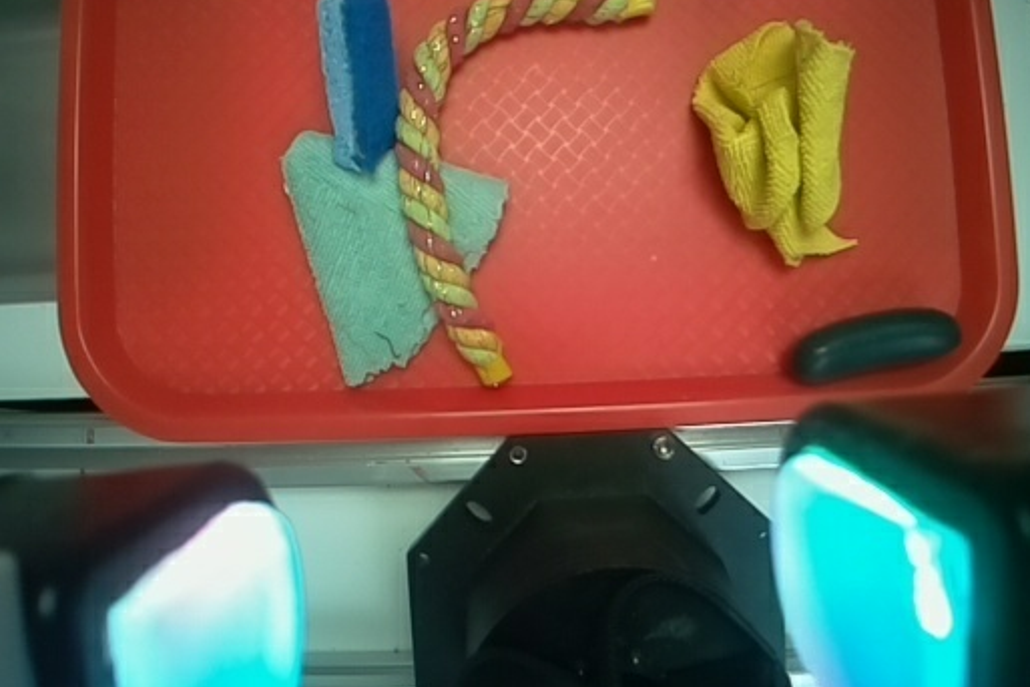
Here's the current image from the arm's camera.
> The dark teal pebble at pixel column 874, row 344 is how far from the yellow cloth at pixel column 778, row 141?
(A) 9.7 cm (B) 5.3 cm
(A)
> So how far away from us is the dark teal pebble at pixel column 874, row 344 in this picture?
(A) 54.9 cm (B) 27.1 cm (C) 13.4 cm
(B)
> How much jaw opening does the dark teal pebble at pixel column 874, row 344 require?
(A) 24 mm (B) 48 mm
(A)
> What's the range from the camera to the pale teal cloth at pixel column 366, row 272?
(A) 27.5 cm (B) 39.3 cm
(A)
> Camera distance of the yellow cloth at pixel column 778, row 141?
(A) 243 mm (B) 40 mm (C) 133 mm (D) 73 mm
(A)
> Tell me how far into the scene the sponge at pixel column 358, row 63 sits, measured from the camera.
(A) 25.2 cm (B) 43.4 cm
(A)
